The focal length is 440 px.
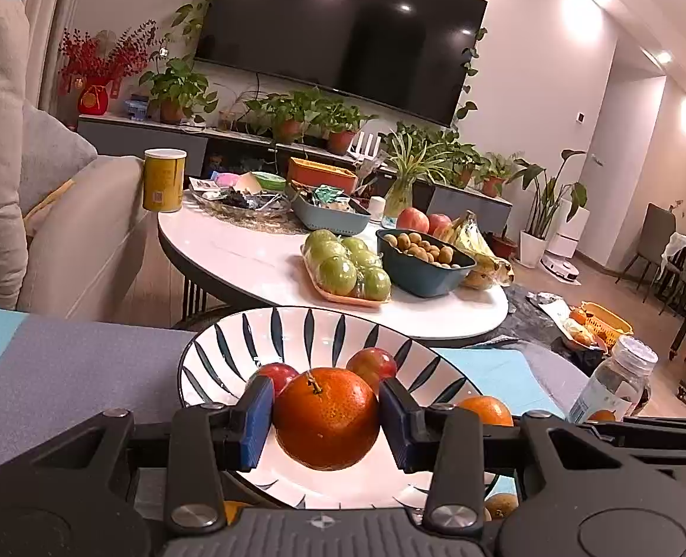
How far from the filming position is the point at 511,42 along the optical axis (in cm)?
265.1

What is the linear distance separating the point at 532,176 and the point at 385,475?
10.520ft

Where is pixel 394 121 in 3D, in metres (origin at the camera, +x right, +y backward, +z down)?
(0.324, -2.631, -0.979)

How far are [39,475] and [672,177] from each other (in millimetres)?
5582

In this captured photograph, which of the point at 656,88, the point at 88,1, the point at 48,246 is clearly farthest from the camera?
the point at 656,88

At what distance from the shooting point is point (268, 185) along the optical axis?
1.10 metres

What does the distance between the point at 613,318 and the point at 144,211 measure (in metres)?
1.31

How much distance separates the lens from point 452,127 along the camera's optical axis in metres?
2.79

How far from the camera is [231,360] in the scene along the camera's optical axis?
10.21 inches

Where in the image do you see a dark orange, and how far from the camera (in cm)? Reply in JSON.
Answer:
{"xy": [325, 419], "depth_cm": 12.9}

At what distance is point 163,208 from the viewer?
33.14 inches

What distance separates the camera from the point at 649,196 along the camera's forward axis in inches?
152.77

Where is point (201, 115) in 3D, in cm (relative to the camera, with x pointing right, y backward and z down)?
(-75.1, -217.9, -88.0)

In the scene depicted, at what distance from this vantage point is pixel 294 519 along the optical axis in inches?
2.36

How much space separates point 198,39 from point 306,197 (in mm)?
1665

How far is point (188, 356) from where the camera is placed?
0.718 ft

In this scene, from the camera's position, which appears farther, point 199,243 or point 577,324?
point 577,324

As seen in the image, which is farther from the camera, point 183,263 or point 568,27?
point 568,27
